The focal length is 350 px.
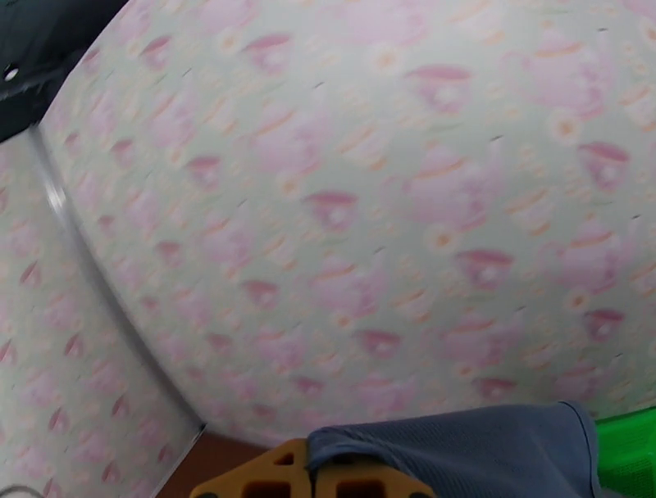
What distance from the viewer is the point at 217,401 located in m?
0.797

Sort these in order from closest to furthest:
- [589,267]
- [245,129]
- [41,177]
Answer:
[589,267] → [245,129] → [41,177]

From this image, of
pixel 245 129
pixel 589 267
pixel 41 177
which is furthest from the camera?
pixel 41 177

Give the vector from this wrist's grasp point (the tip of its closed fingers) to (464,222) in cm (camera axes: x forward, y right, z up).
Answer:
(25.1, 15.0, 10.1)

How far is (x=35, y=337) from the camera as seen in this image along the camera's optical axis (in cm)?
54.5

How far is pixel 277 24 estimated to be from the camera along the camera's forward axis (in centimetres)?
29.7

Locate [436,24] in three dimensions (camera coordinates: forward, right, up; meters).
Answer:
(0.243, 0.109, 0.232)

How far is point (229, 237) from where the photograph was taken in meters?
0.487

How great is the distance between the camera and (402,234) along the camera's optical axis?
0.380 m

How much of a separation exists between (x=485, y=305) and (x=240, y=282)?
1.161 feet

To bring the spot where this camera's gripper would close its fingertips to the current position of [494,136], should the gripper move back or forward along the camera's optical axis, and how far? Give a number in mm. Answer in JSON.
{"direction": "forward", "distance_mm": 191}

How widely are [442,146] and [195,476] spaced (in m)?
0.857

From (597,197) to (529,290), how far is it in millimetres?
139

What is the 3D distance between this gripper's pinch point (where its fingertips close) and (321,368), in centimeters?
48.0

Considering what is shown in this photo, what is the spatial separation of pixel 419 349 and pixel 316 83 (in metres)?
0.360

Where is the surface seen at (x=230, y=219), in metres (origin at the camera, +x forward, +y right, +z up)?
(0.469, -0.126, 0.073)

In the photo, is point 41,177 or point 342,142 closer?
point 342,142

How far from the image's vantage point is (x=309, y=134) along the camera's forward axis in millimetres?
359

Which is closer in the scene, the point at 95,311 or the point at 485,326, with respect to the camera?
the point at 485,326

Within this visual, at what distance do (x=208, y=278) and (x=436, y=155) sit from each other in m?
0.402

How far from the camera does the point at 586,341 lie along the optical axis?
0.336 meters

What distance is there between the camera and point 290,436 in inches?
29.16

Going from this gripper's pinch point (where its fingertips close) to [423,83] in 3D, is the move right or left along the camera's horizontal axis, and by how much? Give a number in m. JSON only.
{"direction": "right", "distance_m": 0.097}

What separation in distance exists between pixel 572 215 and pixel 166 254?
0.607 meters

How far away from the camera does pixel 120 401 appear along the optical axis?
71.7 centimetres

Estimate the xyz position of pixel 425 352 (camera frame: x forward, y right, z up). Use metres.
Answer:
(0.453, 0.145, -0.111)

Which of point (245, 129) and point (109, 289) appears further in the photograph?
point (109, 289)
